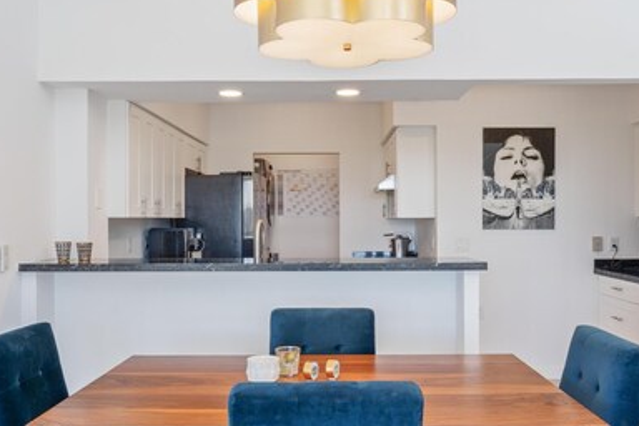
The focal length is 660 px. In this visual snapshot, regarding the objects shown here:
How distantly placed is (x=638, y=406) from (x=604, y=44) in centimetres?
221

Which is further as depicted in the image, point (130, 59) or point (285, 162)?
point (285, 162)

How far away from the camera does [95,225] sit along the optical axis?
3.76 m

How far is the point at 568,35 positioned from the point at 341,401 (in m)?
2.66

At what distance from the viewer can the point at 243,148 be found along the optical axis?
22.4ft

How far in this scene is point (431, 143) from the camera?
5.09m

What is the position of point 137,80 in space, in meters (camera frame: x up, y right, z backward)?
(0.68, -0.94, -3.41)

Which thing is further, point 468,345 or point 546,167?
point 546,167

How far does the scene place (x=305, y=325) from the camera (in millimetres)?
2618

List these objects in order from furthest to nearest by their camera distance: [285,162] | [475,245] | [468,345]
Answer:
[285,162], [475,245], [468,345]

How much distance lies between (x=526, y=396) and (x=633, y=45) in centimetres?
229

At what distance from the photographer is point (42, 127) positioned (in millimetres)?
3441

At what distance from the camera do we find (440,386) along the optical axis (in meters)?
1.97

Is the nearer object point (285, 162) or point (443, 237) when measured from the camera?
point (443, 237)

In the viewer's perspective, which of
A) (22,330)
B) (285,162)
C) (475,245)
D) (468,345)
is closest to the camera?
(22,330)

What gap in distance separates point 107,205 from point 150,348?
1069mm

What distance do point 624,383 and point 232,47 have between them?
2.45 metres

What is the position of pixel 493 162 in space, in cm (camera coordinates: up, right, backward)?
(38, 131, -496)

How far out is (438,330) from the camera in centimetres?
333

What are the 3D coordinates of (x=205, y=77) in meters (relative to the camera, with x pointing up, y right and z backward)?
(0.70, -0.58, -3.41)

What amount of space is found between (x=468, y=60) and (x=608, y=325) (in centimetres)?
243

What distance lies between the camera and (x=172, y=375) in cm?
215

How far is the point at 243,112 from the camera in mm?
6835
